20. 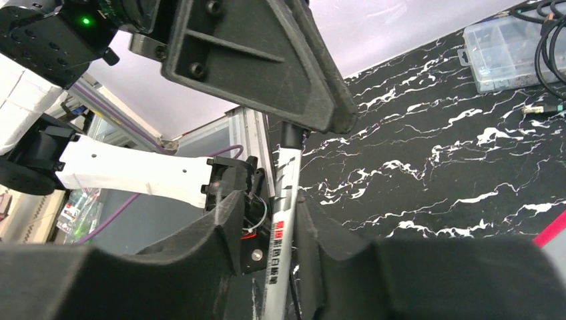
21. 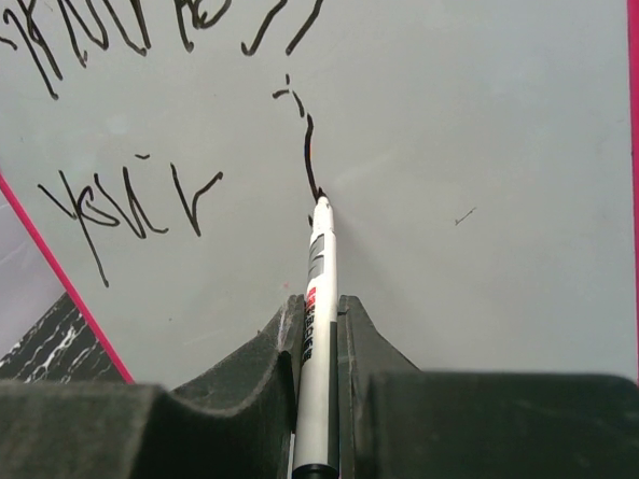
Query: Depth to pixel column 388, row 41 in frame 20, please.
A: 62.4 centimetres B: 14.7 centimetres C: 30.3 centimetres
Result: A: 62.4 centimetres
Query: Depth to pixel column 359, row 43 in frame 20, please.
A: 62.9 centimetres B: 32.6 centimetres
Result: A: 62.9 centimetres
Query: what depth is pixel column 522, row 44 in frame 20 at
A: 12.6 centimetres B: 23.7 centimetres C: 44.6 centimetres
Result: C: 44.6 centimetres
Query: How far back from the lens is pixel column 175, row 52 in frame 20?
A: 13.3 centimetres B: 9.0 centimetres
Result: A: 13.3 centimetres
